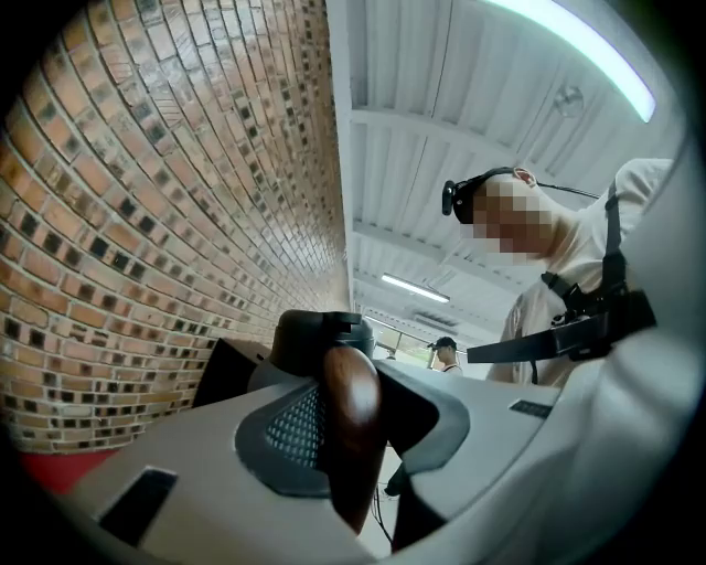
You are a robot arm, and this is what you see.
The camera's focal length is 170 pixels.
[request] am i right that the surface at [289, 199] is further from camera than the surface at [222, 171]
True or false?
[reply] true
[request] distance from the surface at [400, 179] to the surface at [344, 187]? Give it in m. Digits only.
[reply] 0.66
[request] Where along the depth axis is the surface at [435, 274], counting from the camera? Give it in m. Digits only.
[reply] 2.86
